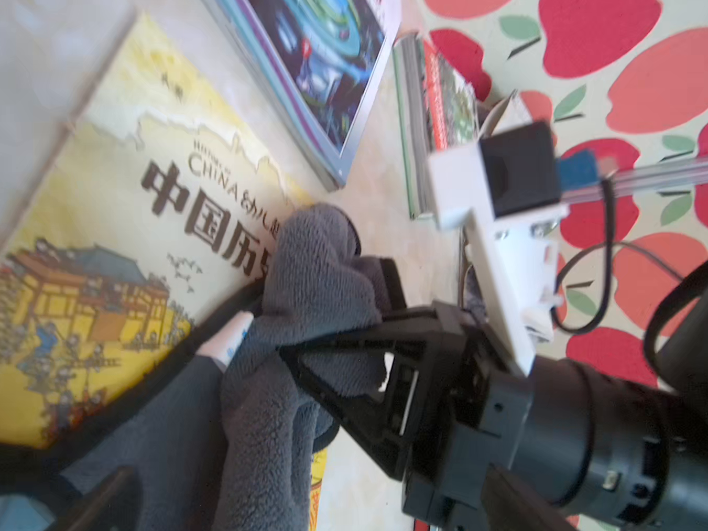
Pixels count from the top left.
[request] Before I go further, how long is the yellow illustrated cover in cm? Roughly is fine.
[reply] About 16 cm.
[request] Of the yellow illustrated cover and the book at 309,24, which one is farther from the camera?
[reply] the book
